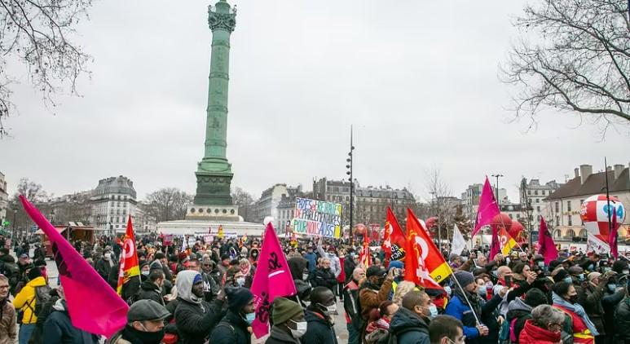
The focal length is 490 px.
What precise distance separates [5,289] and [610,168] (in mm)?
87906

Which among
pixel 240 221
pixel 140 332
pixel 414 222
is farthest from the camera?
pixel 240 221

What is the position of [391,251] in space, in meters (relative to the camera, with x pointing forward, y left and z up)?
(13.48, -2.10, -2.18)

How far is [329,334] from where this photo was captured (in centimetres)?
473

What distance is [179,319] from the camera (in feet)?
16.4

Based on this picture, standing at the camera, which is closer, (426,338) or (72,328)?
(426,338)

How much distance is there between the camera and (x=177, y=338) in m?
5.27

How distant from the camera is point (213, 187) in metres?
50.0

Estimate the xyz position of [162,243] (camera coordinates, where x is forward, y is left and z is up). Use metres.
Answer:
(28.88, 8.93, -4.18)

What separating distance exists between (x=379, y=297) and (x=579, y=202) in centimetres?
7657

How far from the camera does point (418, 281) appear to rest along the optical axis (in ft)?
20.8

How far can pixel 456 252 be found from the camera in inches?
624

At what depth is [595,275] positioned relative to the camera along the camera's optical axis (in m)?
7.77

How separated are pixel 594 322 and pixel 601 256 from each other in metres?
9.88

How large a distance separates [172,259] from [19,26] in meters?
7.30

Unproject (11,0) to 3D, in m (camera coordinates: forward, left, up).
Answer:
(7.35, 4.52, 2.56)

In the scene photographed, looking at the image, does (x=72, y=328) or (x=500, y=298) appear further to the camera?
(x=500, y=298)

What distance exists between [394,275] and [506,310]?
1.61 meters

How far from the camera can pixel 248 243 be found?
30.8 metres

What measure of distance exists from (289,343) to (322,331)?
0.64 metres

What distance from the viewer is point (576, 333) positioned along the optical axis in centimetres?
563

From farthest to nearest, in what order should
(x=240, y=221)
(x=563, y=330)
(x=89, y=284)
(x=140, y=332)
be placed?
(x=240, y=221)
(x=563, y=330)
(x=89, y=284)
(x=140, y=332)
